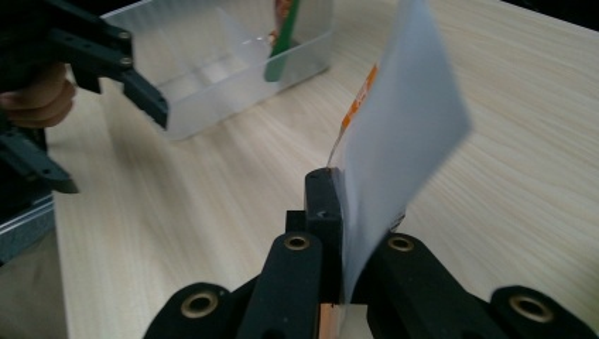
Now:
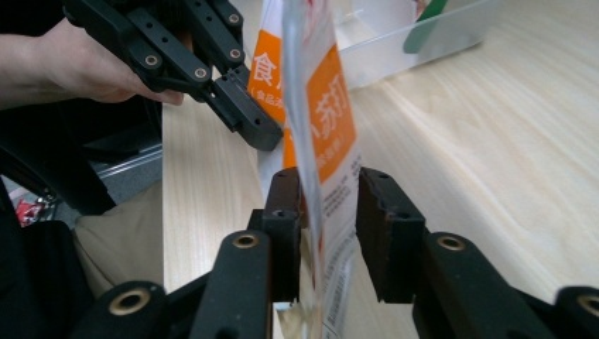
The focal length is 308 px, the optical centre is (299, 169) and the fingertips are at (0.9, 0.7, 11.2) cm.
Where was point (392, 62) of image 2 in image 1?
[260, 89]
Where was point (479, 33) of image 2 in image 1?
[325, 59]
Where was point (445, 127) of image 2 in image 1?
[304, 138]
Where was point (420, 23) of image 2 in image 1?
[273, 58]
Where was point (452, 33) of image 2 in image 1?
[304, 62]
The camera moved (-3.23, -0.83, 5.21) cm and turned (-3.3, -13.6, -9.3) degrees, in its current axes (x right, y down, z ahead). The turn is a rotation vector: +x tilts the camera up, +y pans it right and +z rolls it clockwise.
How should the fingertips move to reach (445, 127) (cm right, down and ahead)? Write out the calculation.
Same point in image 1: (304, 138)
Lens distortion: small
Without the rotation = (304, 138) rotated by (3.3, 13.6, 9.3) degrees = (386, 126)
Disparity in x = 386 − 445 = -59 px
Pixels from centre = 386 − 299 = 87 px
Depth = (focal length × move right − pixels from centre × move ahead) ÷ disparity = (308 × (-3.23) − 87 × 5.21) ÷ (-59) = (-994.84 − 453.27) ÷ (-59) = -1448.11 ÷ (-59) = 24.5 cm
Right of the camera = (x − centre x) × depth ÷ focal length = (445 − 299) × 24.5 ÷ 308 = 11.6 cm
Down from the camera = (y − centre y) × depth ÷ focal length = (127 − 169) × 24.5 ÷ 308 = -3.3 cm
From the fingertips = (right, down, depth) − fingertips = (11.6, -3.3, 24.5) − (0.9, 0.7, 11.2) = (10.7, -4.0, 13.3) cm
Between the fingers? no
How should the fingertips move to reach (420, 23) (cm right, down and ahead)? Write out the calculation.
Same point in image 1: (273, 58)
Lens distortion: small
Without the rotation = (273, 58) rotated by (3.3, 13.6, 9.3) degrees = (367, 39)
Disparity in x = 367 − 420 = -53 px
Pixels from centre = 367 − 299 = 68 px
Depth = (focal length × move right − pixels from centre × move ahead) ÷ disparity = (308 × (-3.23) − 68 × 5.21) ÷ (-53) = (-994.84 − 354.28) ÷ (-53) = -1349.12 ÷ (-53) = 25.5 cm
Right of the camera = (x − centre x) × depth ÷ focal length = (420 − 299) × 25.5 ÷ 308 = 10.0 cm
Down from the camera = (y − centre y) × depth ÷ focal length = (23 − 169) × 25.5 ÷ 308 = -12.1 cm
From the fingertips = (right, down, depth) − fingertips = (10.0, -12.1, 25.5) − (0.9, 0.7, 11.2) = (9.1, -12.8, 14.3) cm
Between the fingers? no
